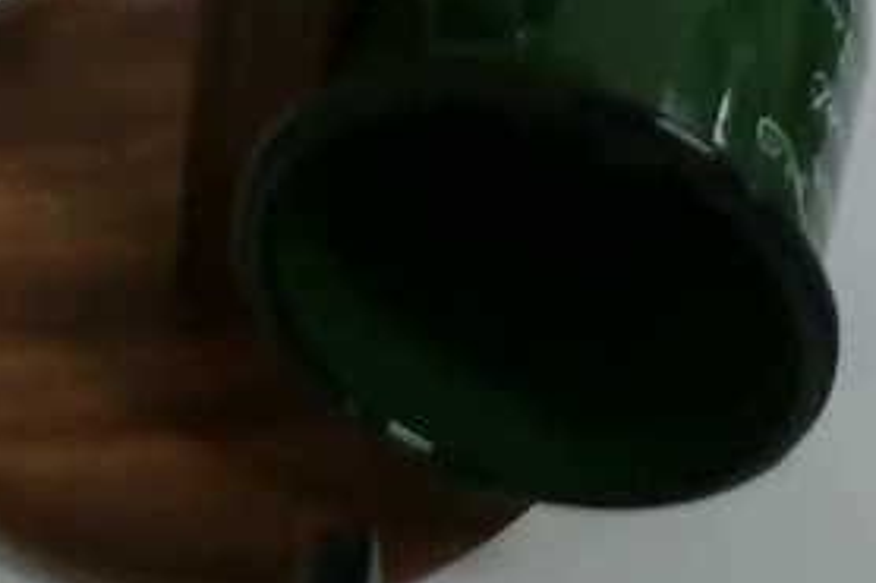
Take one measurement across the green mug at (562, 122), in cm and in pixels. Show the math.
Actual size ≈ 7.7 cm
Edges: (358, 33), (828, 239)
Size in the image = √((828 - 358)² + (239 - 33)²) = 513 px
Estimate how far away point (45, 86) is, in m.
0.384
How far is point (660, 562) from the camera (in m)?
0.370
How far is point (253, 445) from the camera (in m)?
0.358
